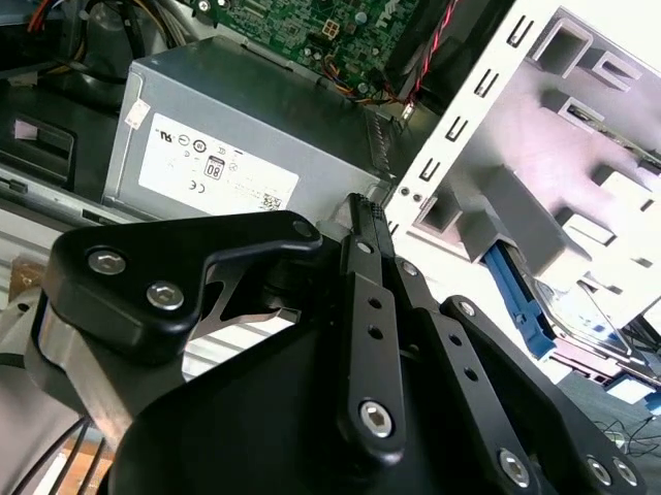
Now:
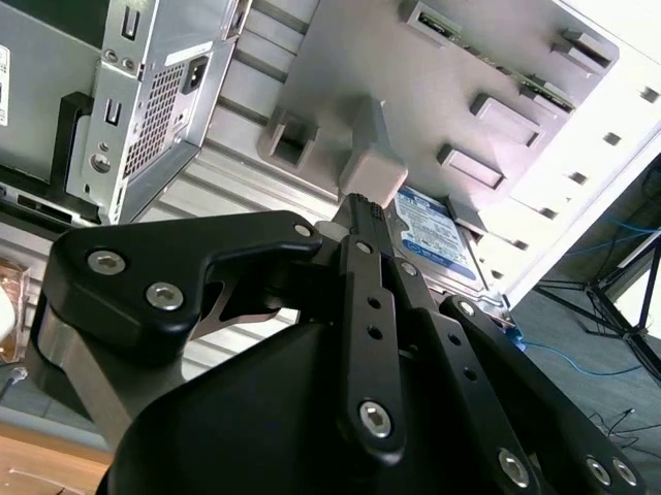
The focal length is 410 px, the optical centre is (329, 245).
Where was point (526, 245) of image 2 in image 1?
[620, 290]
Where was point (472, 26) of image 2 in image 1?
[605, 111]
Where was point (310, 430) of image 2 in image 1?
on the gripper
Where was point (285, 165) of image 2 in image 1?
[431, 230]
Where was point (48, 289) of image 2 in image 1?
on the gripper
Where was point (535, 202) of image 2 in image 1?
[636, 254]
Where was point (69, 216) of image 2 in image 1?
hidden
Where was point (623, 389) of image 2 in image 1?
hidden
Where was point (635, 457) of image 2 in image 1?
[656, 463]
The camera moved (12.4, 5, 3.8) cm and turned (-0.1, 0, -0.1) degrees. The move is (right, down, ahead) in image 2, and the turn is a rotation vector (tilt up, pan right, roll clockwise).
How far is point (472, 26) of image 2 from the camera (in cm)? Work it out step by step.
Match in image 1: (605, 111)
Lens distortion: small
Without the rotation = (605, 111) rotated by (0.1, 0, 0.1) degrees = (605, 111)
Disparity in x = 605 - 472 = 133 px
Pixels from centre = 605 - 329 = 276 px
Depth = (focal length * move right - pixels from centre * move ahead) / disparity = (410 * 12.4 - 276 * 3.8) / 133 = (5084 - 1048.8) / 133 = 4035.2 / 133 = 30.3 cm
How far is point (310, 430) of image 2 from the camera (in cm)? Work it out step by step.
Match in image 1: it moves with the camera, so can't triangulate
Depth: about 6.5 cm
